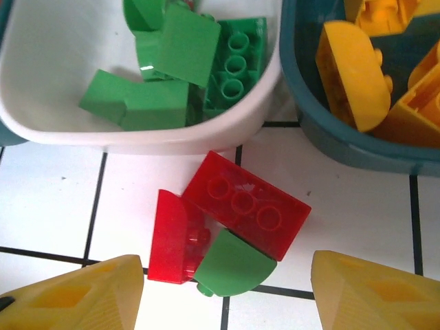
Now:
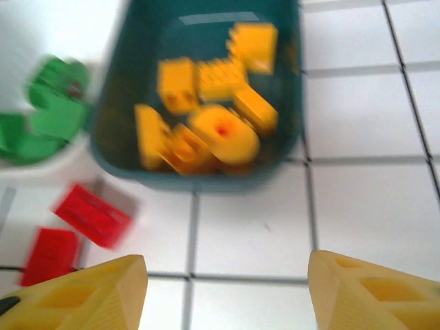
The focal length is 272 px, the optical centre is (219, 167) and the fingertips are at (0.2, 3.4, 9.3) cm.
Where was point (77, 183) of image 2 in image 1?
[211, 151]
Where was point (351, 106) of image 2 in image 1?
out of view
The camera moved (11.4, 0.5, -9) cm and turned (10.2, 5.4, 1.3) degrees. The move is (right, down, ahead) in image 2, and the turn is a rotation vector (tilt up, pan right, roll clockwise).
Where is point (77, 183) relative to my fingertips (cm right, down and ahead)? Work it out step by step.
In image 1: (211, 151)
Lens distortion: small
With the camera's turn undone = (211, 151) rotated by (-10.2, -5.4, -1.3) degrees = (185, 200)
Disparity in x = 185 - 77 = 108 px
Pixels from centre = 185 - 219 = -34 px
Depth = (focal length * move right - pixels from centre * move ahead) / disparity = (272 * 11.4 - (-34) * (-9)) / 108 = (3100.8 - 306) / 108 = 2794.8 / 108 = 25.9 cm
Right of the camera = (x - centre x) * depth / focal length = (77 - 219) * 25.9 / 272 = -13.5 cm
Down from the camera = (y - centre y) * depth / focal length = (183 - 167) * 25.9 / 272 = 1.5 cm
Offset = (right, down, depth) - fingertips = (-13.5, 1.5, 25.9) - (0.2, 3.4, 9.3) = (-13.7, -1.9, 16.6) cm
Is that point where the fingertips would close? no
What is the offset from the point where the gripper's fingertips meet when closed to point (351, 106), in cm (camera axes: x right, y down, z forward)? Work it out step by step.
In image 1: out of view, so can't triangulate
Estimated depth ~ 25.8 cm
Right of the camera = (x - centre x) * depth / focal length = (351 - 219) * 25.8 / 272 = 12.5 cm
Down from the camera = (y - centre y) * depth / focal length = (106 - 167) * 25.8 / 272 = -5.8 cm
Offset = (right, down, depth) - fingertips = (12.5, -5.8, 25.8) - (0.2, 3.4, 9.3) = (12.3, -9.2, 16.5) cm
Is that point where the fingertips would close? no
